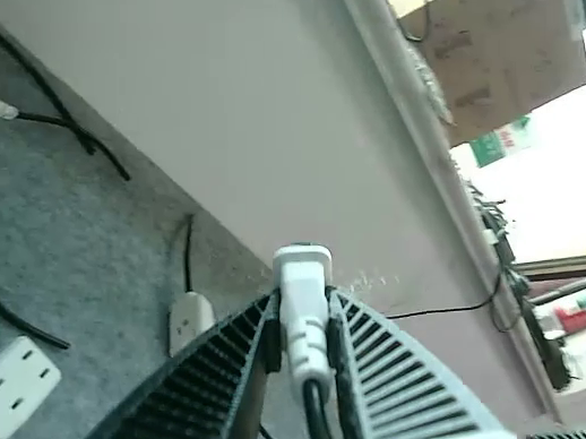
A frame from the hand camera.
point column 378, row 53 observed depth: 454 mm
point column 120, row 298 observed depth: 365 mm
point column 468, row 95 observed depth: 574 mm
